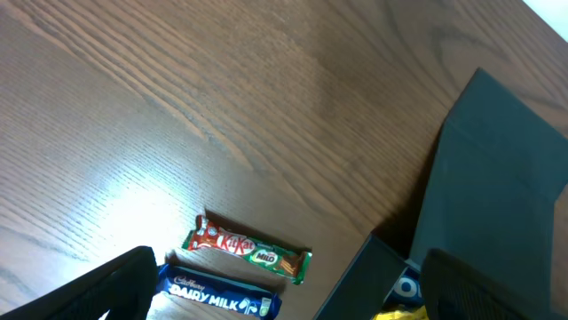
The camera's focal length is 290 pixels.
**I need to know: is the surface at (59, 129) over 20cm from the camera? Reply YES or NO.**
YES

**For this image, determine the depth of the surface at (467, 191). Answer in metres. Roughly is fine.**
Roughly 0.33m

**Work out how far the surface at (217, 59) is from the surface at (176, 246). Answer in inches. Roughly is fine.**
Roughly 8in

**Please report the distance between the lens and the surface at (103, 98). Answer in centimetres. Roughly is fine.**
Roughly 30cm

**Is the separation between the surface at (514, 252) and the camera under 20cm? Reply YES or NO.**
NO

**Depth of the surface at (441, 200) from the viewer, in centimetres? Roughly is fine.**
Roughly 31cm

